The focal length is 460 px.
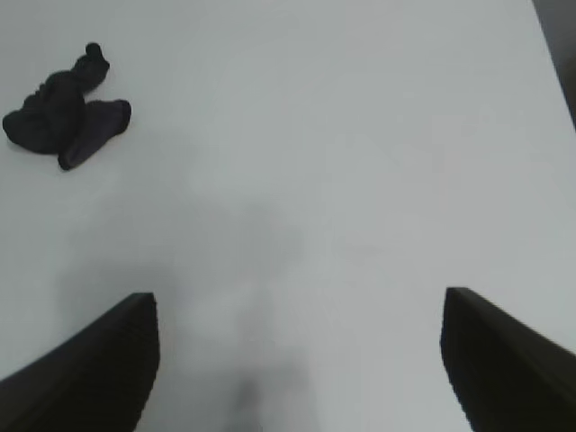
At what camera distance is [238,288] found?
14.15 inches

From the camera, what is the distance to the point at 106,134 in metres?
0.45

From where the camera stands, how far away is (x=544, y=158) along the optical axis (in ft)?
1.37

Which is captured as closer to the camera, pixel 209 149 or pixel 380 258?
pixel 380 258

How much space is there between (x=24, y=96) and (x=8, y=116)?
52 millimetres

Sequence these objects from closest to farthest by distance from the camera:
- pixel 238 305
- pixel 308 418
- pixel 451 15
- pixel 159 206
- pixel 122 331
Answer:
pixel 122 331, pixel 308 418, pixel 238 305, pixel 159 206, pixel 451 15

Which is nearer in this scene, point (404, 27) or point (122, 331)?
point (122, 331)

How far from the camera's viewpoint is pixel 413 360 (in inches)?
12.73

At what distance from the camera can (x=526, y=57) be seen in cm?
50.3

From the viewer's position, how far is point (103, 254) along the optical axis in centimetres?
38.2

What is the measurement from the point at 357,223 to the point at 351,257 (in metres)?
0.03

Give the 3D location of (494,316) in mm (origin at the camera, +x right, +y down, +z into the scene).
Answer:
(44, 24, 101)

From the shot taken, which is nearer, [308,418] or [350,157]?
[308,418]

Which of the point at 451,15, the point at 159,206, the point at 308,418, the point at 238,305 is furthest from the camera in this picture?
the point at 451,15

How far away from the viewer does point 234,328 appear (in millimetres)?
341

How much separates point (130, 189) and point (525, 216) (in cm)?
34.1

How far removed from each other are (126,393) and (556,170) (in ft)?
1.37

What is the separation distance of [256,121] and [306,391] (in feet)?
0.86

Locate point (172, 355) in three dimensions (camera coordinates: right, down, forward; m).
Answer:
(-0.085, 0.107, 0.332)

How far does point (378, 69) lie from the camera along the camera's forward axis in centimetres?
50.2

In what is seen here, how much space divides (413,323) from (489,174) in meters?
0.16

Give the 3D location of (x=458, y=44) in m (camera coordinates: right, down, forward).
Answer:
(0.188, -0.181, 0.521)

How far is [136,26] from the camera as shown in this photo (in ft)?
1.83
